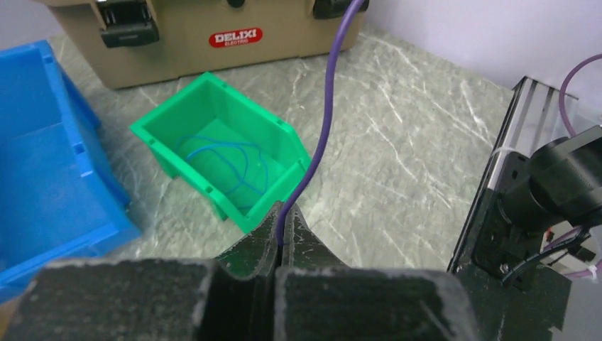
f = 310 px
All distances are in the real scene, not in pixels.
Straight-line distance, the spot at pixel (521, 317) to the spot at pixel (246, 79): 0.485 metres.
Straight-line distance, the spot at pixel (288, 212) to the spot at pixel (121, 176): 0.350 metres.
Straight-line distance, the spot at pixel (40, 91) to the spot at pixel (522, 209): 0.608 metres.
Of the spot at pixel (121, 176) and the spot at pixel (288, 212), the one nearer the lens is the spot at pixel (288, 212).
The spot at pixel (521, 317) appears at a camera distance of 0.341 metres.
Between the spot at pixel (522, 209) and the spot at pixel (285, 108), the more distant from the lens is the spot at pixel (285, 108).
